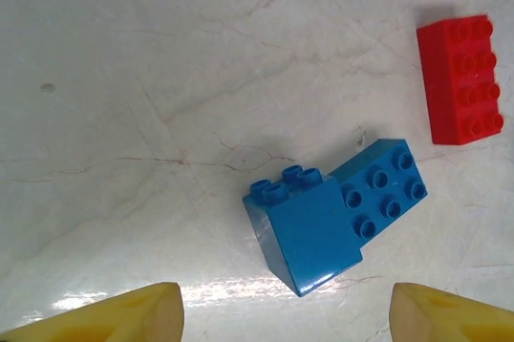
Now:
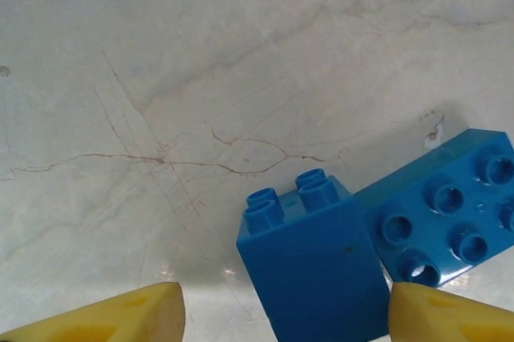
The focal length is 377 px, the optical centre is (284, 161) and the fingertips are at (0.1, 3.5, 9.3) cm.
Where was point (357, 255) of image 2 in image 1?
[337, 214]
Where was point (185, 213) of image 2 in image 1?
[198, 203]
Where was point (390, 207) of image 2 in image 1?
[348, 186]
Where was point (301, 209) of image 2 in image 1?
[301, 188]
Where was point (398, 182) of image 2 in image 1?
[349, 171]
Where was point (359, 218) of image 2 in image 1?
[338, 190]
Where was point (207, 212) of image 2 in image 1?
[215, 201]
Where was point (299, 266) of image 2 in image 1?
[305, 223]
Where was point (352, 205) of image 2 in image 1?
[334, 183]
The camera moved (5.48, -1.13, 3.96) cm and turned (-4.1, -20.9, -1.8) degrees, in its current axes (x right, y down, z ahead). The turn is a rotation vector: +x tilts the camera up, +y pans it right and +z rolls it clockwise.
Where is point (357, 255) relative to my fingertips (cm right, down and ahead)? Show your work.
Match in image 1: (337, 214)
Lens distortion: small
Without the rotation = (337, 214) rotated by (4.1, 20.9, 1.8) degrees = (489, 196)
Shift in x = 489 − 357 = 132 px
Pixels from centre = 489 − 284 = 205 px
Depth = (focal length × move right − pixels from centre × move ahead) / shift = (377 × 5.48 − 205 × 3.96) / 132 = (2065.96 − 811.8) / 132 = 1254.16 / 132 = 9.5 cm
Right of the camera = (x − centre x) × depth / focal length = (357 − 284) × 9.5 / 377 = 1.8 cm
Down from the camera = (y − centre y) × depth / focal length = (255 − 161) × 9.5 / 377 = 2.4 cm
Offset = (right, down, depth) − fingertips = (1.8, 2.4, 9.5) − (0.1, 3.5, 9.3) = (1.7, -1.1, 0.2) cm
Between the fingers? maybe
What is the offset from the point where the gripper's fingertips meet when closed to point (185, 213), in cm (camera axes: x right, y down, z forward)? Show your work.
Match in image 1: (198, 203)
Lens distortion: small
Without the rotation = (198, 203) rotated by (4.1, 20.9, 1.8) degrees = (337, 175)
Shift in x = 337 − 185 = 152 px
Pixels from centre = 337 − 284 = 53 px
Depth = (focal length × move right − pixels from centre × move ahead) / shift = (377 × 5.48 − 53 × 3.96) / 152 = (2065.96 − 209.88) / 152 = 1856.08 / 152 = 12.2 cm
Right of the camera = (x − centre x) × depth / focal length = (185 − 284) × 12.2 / 377 = -3.2 cm
Down from the camera = (y − centre y) × depth / focal length = (213 − 161) × 12.2 / 377 = 1.7 cm
Offset = (right, down, depth) − fingertips = (-3.2, 1.7, 12.2) − (0.1, 3.5, 9.3) = (-3.3, -1.8, 2.9) cm
Between the fingers? no
